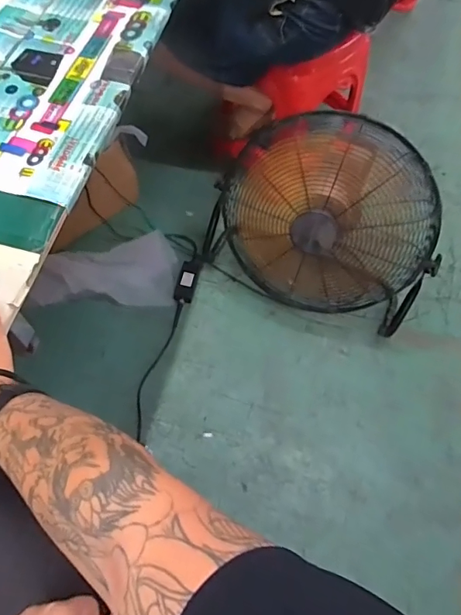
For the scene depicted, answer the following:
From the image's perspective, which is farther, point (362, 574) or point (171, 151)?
point (171, 151)

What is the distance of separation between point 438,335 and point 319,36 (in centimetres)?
86.0

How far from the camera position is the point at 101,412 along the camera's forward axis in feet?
4.076

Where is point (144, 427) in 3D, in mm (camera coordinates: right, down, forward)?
(-229, 314, 1241)

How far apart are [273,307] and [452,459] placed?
0.596 metres

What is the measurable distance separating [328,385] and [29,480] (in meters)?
1.083

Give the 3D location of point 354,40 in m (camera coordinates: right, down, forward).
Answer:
(0.321, -0.698, 1.226)

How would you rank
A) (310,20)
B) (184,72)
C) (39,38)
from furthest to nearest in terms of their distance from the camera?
(184,72), (310,20), (39,38)

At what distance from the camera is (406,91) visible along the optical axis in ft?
6.177

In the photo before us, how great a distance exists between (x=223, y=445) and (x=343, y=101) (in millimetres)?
1042

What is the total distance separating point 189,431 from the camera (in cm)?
125.3

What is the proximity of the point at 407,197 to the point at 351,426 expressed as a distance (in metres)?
0.609

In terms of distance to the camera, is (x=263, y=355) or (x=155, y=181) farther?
(x=155, y=181)

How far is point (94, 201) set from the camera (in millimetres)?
1349

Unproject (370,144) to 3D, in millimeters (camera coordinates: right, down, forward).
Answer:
(317, -374, 1089)

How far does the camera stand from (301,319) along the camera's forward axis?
4.512 feet

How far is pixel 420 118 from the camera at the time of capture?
182.9 centimetres

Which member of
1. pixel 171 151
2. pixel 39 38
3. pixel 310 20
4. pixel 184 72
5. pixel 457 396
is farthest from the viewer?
pixel 171 151

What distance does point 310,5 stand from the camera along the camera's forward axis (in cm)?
100.9

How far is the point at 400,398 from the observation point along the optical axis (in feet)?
4.355

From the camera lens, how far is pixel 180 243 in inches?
56.57

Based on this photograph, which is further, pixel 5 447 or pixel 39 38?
pixel 39 38

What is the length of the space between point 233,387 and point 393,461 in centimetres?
44.3
